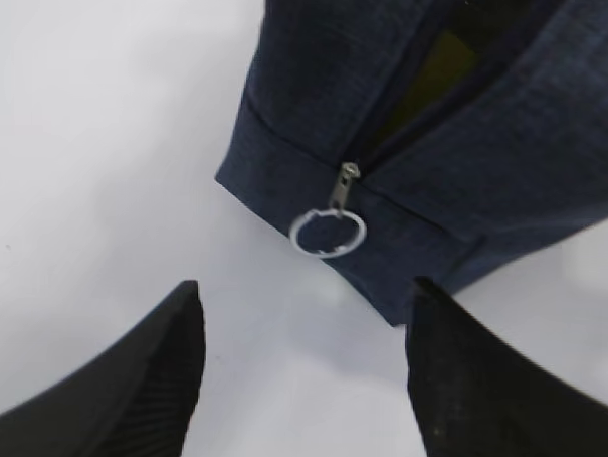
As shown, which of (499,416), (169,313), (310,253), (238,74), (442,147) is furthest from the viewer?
(238,74)

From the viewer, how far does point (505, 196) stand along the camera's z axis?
0.464 feet

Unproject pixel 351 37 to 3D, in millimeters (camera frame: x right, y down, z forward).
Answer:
(13, -54, 137)

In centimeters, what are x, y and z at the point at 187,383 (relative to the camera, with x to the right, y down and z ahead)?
(-2.5, 3.3, 10.7)

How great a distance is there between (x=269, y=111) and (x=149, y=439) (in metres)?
0.116

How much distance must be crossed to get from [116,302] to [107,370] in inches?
7.97

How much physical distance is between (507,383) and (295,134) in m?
0.118

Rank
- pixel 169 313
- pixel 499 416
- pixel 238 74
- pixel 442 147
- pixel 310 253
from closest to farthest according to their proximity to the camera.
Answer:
pixel 499 416
pixel 169 313
pixel 442 147
pixel 310 253
pixel 238 74

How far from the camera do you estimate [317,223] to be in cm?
20.0

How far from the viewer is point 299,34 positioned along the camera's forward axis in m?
0.142

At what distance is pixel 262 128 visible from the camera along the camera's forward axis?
0.597 feet

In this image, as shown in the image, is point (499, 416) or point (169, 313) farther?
point (169, 313)

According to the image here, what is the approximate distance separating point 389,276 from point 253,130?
0.296 feet

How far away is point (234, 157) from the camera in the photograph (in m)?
0.220

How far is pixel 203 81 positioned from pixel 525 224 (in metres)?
0.256

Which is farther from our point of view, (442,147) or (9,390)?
(9,390)

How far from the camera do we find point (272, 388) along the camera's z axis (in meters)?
0.246

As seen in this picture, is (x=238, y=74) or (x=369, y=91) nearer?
(x=369, y=91)

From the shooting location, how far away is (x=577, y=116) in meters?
0.112

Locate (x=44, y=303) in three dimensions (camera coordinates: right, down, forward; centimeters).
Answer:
(-14.1, 4.1, 27.4)

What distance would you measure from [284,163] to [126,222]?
5.63 inches

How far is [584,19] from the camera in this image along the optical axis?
10.1 centimetres

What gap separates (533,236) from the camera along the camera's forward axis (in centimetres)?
18.0
